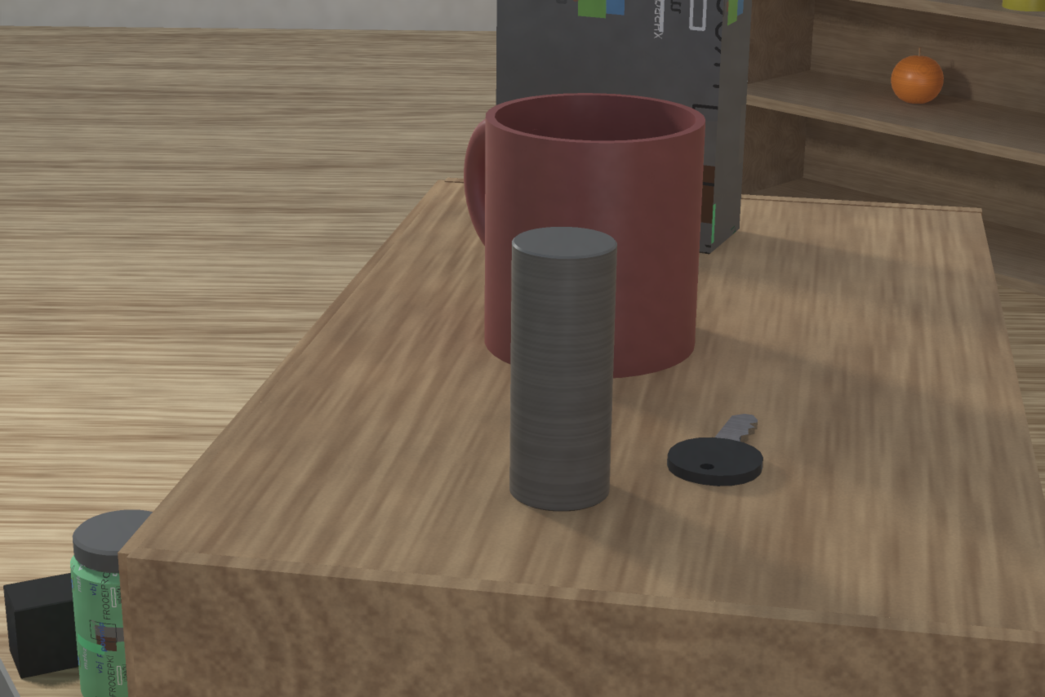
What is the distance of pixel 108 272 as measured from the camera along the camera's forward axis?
6.474ft

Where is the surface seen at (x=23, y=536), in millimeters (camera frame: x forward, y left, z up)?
(1366, 377, -142)

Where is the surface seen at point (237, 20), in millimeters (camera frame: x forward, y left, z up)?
(3346, 528, 607)

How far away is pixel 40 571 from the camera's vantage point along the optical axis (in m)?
1.313

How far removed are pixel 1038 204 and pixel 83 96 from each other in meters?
1.470

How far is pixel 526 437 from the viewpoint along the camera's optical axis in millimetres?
477

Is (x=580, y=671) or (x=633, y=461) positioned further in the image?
(x=633, y=461)

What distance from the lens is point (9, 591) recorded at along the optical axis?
117.9 centimetres

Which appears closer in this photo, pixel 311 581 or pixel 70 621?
pixel 311 581

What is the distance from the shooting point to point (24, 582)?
1191 mm

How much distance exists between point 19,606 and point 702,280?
656mm

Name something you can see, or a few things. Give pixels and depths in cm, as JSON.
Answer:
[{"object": "key", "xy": [719, 455], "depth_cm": 50.8}, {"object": "mug", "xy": [601, 197], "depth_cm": 55.2}]

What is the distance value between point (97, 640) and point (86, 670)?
2.9cm

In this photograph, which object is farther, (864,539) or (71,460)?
(71,460)

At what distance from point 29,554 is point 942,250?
0.846 meters

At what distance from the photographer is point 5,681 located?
1.113 metres

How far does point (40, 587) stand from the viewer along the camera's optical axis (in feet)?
3.888

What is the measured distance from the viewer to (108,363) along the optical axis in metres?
1.711
